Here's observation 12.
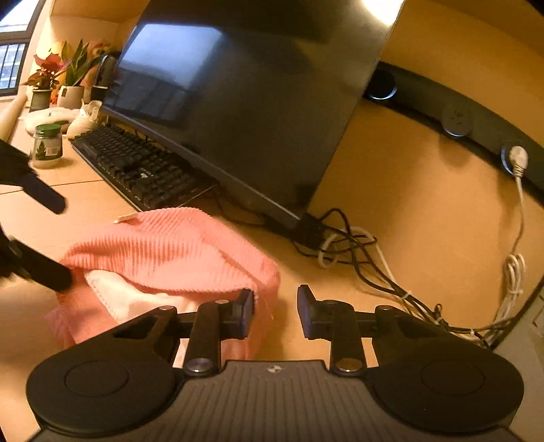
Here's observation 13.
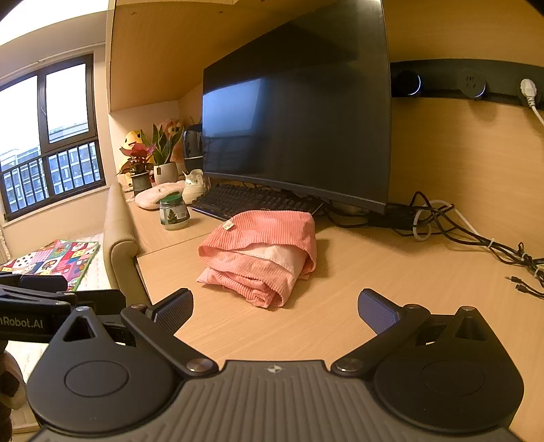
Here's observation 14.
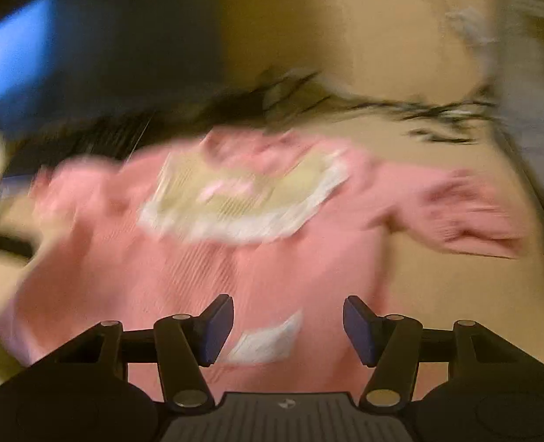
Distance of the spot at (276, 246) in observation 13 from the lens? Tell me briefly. The spot at (276, 246) in observation 13 sits about 362 millimeters away.
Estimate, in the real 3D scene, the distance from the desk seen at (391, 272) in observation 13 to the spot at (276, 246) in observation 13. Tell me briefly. Around 190 millimeters.
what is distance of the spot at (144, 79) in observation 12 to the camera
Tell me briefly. Roughly 438 millimeters.
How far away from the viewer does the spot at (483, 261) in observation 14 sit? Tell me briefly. The spot at (483, 261) in observation 14 sits about 227 millimeters away.
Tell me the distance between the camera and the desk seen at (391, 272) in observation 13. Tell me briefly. Its depth is about 377 millimeters.
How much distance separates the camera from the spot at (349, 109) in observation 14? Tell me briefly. It's 507 millimeters away.
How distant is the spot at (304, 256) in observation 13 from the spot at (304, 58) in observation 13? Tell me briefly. My estimate is 387 millimeters.
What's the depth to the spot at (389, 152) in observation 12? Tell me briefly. Approximately 406 millimeters.
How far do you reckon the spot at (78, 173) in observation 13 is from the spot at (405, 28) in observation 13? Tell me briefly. Estimated: 2826 millimeters.
